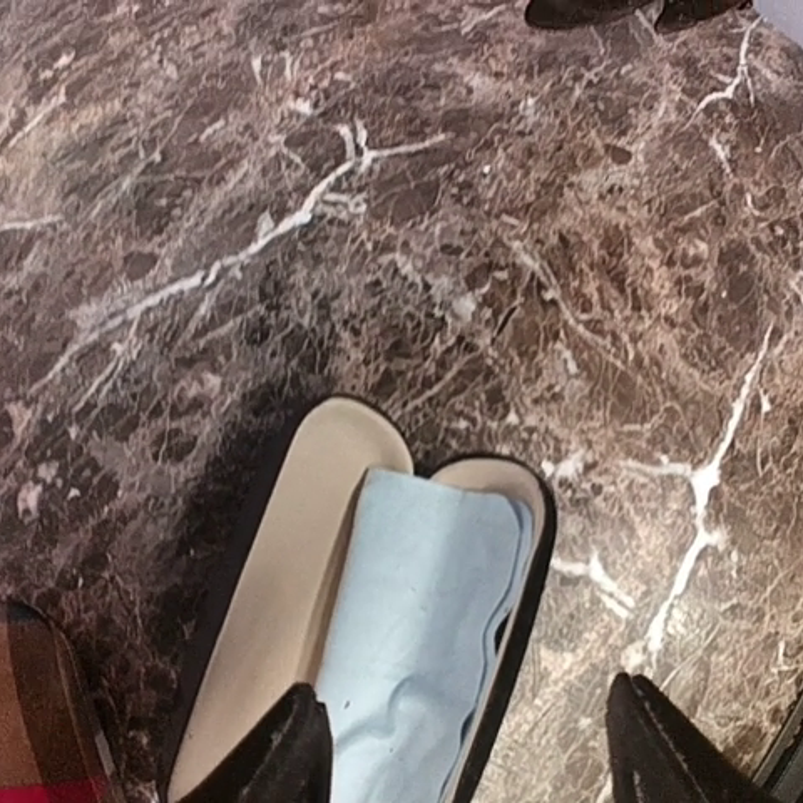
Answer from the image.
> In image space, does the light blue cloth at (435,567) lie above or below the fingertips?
above
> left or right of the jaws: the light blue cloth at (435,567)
left
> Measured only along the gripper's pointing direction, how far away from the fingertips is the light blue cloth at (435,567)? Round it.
roughly 10 centimeters
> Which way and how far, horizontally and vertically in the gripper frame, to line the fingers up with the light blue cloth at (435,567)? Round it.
left: 1 centimeter, down: 5 centimeters
